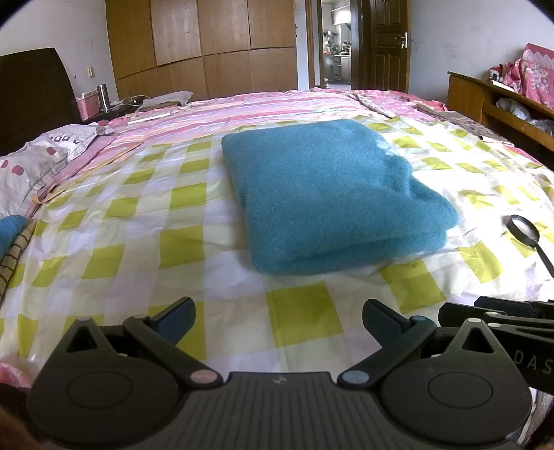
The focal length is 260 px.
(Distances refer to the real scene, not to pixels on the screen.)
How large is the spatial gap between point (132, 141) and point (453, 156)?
950 mm

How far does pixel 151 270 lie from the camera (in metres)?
0.259

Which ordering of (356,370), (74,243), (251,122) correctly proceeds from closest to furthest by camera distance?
(356,370), (74,243), (251,122)

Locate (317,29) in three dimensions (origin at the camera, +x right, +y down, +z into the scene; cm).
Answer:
(62.0, -334.6, 306.2)

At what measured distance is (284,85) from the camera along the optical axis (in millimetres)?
2130

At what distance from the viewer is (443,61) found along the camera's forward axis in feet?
5.083

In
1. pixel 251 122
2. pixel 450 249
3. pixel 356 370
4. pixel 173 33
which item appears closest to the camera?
pixel 356 370

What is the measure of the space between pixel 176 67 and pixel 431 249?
242.4 cm

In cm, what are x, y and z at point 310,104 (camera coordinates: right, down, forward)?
(12.0, -51.7, 87.8)

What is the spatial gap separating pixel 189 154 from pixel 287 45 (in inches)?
83.31

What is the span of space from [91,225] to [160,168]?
0.630 feet

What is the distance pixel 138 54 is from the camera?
159.3 centimetres

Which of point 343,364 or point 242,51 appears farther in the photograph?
point 242,51

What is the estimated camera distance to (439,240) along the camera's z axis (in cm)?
24.4

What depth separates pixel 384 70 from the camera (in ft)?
7.581

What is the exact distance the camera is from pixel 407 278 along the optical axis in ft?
0.755

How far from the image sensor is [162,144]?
24.23 inches

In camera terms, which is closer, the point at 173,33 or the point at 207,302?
the point at 207,302

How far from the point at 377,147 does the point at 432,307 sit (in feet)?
0.668

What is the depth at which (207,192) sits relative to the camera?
0.367 meters

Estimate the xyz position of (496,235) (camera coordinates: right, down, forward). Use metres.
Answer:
(0.300, -0.007, 0.262)

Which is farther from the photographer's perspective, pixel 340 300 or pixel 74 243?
pixel 74 243

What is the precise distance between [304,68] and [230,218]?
265.9 cm
